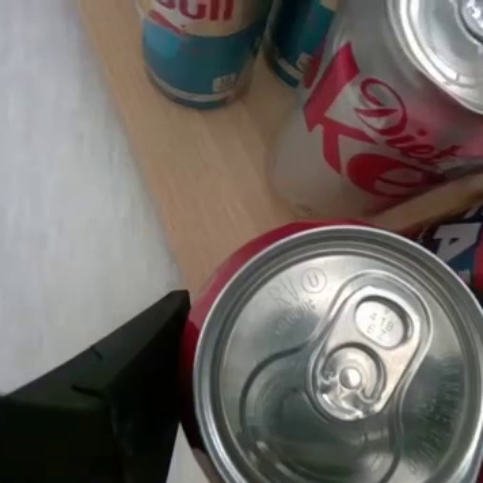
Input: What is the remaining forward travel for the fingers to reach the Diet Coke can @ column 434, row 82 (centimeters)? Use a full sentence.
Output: To be level with the Diet Coke can @ column 434, row 82, the gripper must still advance 1.2 cm.
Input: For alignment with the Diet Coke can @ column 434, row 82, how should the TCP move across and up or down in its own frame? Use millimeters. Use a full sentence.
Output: The alignment correction needed for the Diet Coke can @ column 434, row 82 in the gripper's own frame is 25 mm right and 55 mm up.
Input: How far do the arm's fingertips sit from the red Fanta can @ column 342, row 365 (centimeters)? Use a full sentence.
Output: The straight-line distance between the gripper tips and the red Fanta can @ column 342, row 365 is 3.2 cm.
